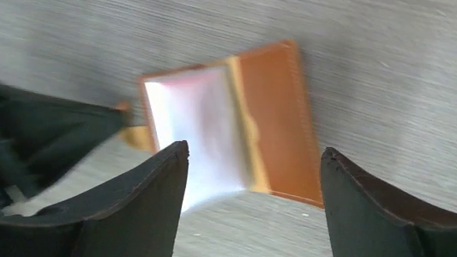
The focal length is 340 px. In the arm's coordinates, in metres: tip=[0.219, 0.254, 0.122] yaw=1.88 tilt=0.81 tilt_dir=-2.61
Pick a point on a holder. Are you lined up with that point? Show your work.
Holder: at (274, 121)
Spot straight below the gripper: (285, 124)
Offset right in the image ≈ -0.008 m
Offset up in the image ≈ 0.001 m
Image right, in the arm's axes = (cos(yaw), sin(yaw)) = (cos(1.88), sin(1.88)) = (-0.304, 0.953)
Image up, in the arm's axes = (-sin(yaw), cos(yaw)) = (-0.953, -0.304)
Move = offset right × image right + offset up × image up = -0.008 × (-0.304, 0.953) + 0.001 × (-0.953, -0.304) = (0.001, -0.008) m
Goal = tip + move = (0.219, 0.254) + (0.001, -0.008) = (0.220, 0.246) m
Length of the move = √(0.001² + (-0.008)²) = 0.008 m
Lined up (within 0.02 m)? 0.008 < 0.02, so yes
